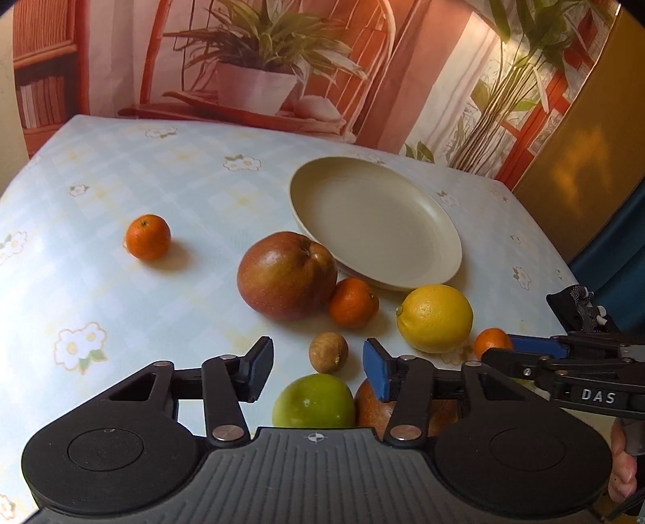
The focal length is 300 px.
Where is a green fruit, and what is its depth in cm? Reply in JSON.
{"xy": [314, 401], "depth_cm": 15.3}
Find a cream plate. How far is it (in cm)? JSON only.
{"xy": [379, 224], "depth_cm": 32.4}
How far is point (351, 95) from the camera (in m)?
0.478
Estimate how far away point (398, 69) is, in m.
0.439
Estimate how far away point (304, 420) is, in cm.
14.7
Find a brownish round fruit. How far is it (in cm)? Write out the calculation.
Pixel: (327, 350)
Opposite edges: (308, 352), (348, 352)
Size in pixels = 348 − 308 = 40 px
Physical size ≈ 2.8 cm
Depth = focal length × physical size ÷ size in pixels = 300 × 2.8 ÷ 40 = 21.0 cm
